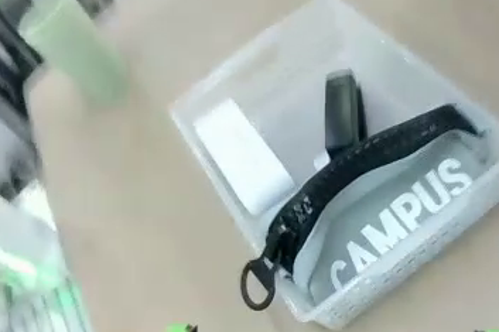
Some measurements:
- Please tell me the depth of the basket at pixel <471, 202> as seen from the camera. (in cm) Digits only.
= 37.8
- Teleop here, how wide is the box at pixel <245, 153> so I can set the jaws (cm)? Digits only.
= 4.7
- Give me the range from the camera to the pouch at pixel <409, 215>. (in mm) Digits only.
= 405
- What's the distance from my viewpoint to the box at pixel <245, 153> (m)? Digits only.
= 0.465
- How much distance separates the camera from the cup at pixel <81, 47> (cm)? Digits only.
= 65.4
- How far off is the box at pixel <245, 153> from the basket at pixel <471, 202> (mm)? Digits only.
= 204
